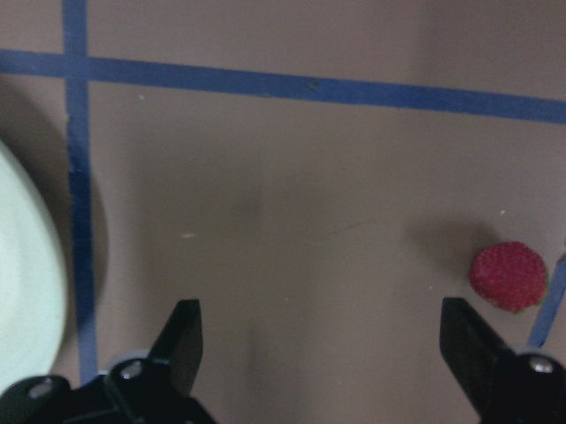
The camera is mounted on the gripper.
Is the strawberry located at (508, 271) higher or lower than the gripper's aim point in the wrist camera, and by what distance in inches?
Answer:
up 0.3
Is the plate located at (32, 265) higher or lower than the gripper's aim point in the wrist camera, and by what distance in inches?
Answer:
up 0.3
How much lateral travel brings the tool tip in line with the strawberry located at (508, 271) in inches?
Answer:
right 3.2
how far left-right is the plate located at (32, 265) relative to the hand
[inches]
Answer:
left 5.0
